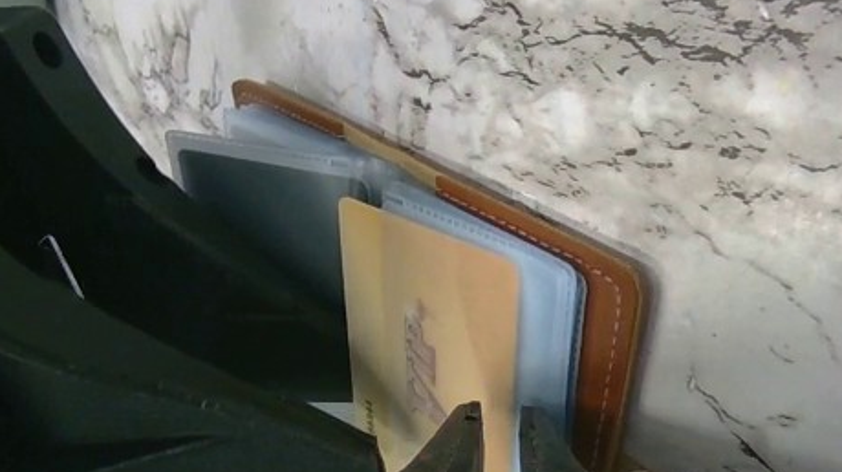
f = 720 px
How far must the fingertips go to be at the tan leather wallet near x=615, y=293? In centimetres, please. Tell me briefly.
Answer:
Approximately 3.9 centimeters.
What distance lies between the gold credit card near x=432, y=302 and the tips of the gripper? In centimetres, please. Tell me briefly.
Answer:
Estimated at 3.1 centimeters.
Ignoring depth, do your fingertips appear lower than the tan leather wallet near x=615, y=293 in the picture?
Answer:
Yes.
